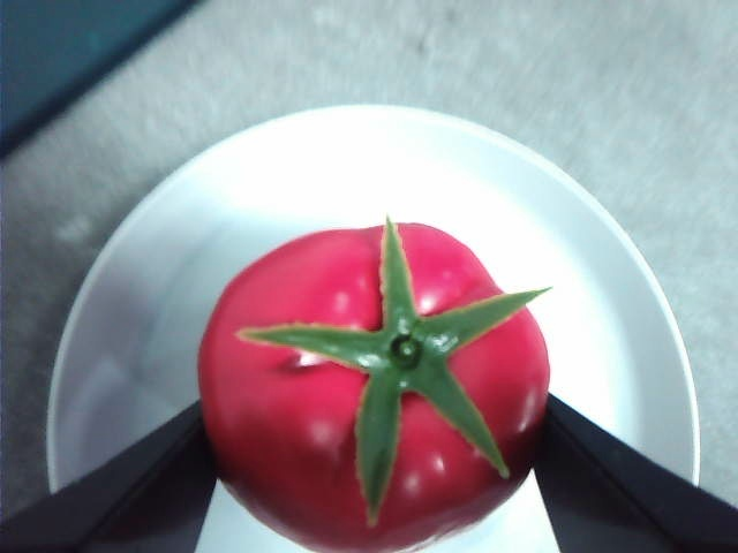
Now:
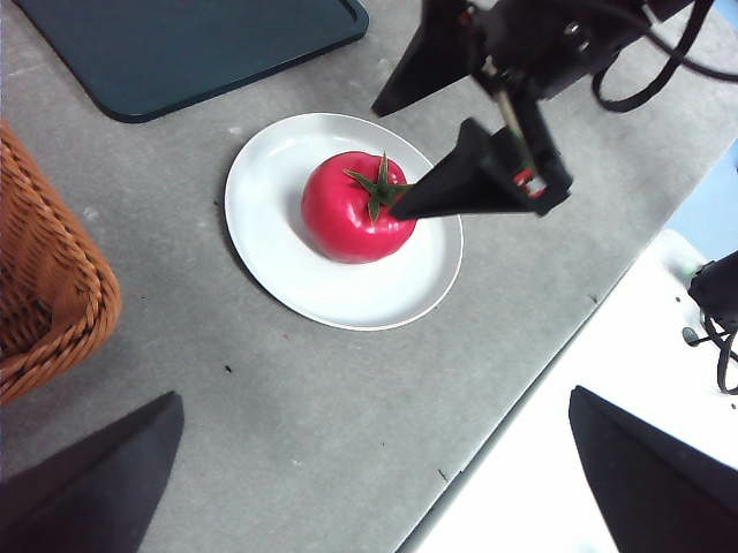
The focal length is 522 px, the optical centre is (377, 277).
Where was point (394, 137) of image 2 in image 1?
[447, 127]
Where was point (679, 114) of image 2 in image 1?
out of view
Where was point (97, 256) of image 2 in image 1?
out of view
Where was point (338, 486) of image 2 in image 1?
out of view
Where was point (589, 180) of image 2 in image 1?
out of view
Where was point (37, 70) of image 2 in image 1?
out of view
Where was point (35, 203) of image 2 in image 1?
out of view
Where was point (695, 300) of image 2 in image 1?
out of view
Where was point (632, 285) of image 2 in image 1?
out of view
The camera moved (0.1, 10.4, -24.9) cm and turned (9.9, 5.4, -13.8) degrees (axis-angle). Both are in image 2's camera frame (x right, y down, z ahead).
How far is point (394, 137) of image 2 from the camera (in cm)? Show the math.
Same point in image 1: (447, 127)
Lens distortion: small
Without the rotation = (447, 127) rotated by (-9.9, -5.4, 13.8) degrees = (418, 235)
Disparity in y = 235 - 137 = 98 px
Pixels from centre = 235 - 277 = -42 px
Depth = (focal length * move down - pixels from centre * move ahead) / disparity = (522 * 10.4 - (-42) * (-24.9)) / 98 = (5428.8 - 1045.8) / 98 = 4383 / 98 = 44.7 cm
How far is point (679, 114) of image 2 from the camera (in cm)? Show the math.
Same point in image 1: out of view, so can't triangulate
Estimated depth ~ 65.3 cm
